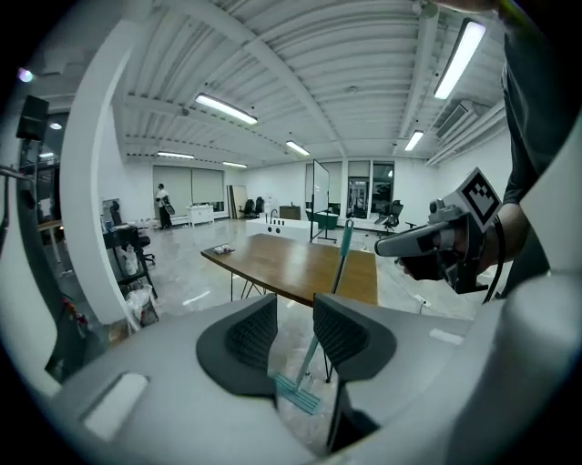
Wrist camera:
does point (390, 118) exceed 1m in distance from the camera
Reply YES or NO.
YES
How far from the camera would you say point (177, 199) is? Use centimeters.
428.5cm
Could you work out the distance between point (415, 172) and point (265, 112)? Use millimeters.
4706mm
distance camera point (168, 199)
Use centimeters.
396.2cm
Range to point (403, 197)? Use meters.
3.644m
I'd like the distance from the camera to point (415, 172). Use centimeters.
323.9cm
